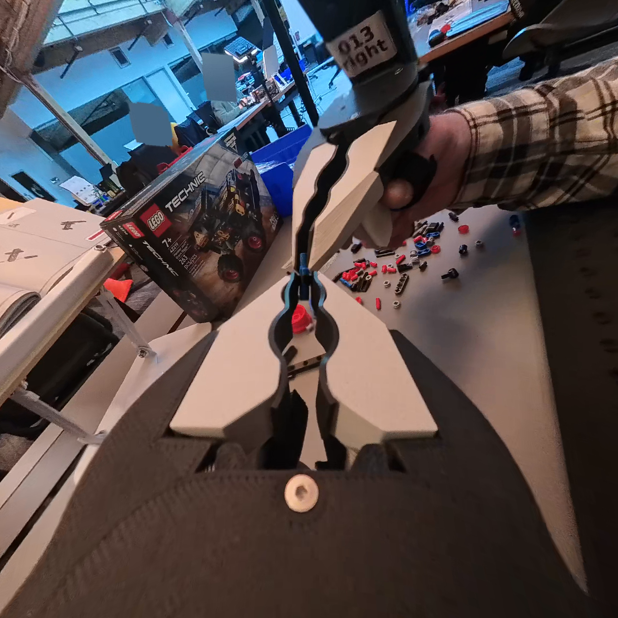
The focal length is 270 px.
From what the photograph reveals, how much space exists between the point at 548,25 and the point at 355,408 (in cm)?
55.2

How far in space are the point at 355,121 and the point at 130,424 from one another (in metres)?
0.202

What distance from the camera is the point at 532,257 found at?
24.8 cm

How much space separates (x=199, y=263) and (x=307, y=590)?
1.254ft

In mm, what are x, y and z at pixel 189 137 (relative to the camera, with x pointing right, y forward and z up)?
(-1442, 3193, 2062)

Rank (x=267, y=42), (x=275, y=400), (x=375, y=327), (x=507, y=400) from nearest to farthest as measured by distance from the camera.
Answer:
(x=275, y=400) → (x=375, y=327) → (x=507, y=400) → (x=267, y=42)

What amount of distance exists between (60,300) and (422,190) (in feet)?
1.143

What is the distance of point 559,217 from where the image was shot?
0.250m

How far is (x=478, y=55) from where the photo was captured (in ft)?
4.084

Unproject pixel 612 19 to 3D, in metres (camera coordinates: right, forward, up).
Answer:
(0.360, 0.325, 0.346)

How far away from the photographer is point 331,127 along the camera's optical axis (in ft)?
0.615

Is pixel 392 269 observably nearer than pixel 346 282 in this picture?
Yes

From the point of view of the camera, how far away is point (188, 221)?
0.357 meters

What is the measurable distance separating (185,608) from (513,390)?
22.8cm

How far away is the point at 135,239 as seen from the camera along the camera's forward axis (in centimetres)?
32.3

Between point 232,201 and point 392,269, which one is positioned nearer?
point 392,269

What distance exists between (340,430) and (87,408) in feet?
1.799

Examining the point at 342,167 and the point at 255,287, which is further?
the point at 255,287

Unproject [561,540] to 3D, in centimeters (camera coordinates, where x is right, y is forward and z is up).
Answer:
(13.1, 14.5, -12.0)

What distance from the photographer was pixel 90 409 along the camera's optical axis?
0.437 m

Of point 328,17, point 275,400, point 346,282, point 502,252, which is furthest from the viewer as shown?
point 346,282

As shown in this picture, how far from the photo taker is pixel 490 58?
4.136 feet

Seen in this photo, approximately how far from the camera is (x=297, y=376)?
290 millimetres
